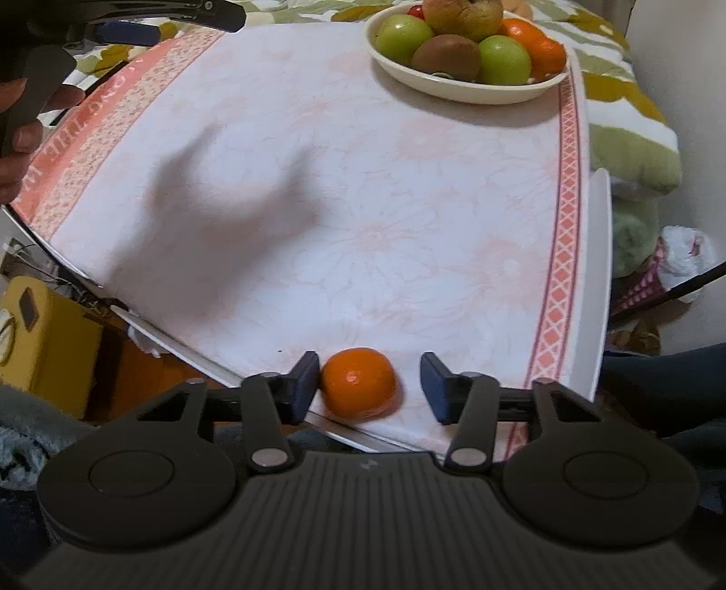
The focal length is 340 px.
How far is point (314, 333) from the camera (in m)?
0.188
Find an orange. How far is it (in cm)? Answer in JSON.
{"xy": [360, 381], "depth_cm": 12.9}
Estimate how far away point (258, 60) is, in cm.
31.6
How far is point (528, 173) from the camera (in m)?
0.216
